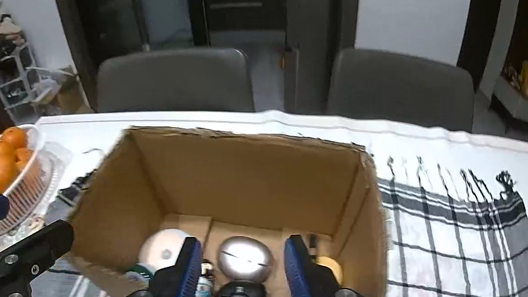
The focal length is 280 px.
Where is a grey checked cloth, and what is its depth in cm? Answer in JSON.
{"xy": [462, 257], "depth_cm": 27.9}
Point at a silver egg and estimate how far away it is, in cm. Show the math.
Position in the image: (243, 257)
Edge pixels: (217, 255), (273, 262)
Apparent span = √((273 - 217)² + (262 - 255)²) = 56 px
Actual span ≈ 6.1 cm
Distance = focal length × actual span / apparent span = 280 × 6.1 / 56 = 30.5 cm
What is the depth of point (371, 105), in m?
0.516
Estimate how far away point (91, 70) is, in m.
1.484
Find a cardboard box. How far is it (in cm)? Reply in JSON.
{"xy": [215, 186], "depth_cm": 29.8}
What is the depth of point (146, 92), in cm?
57.0
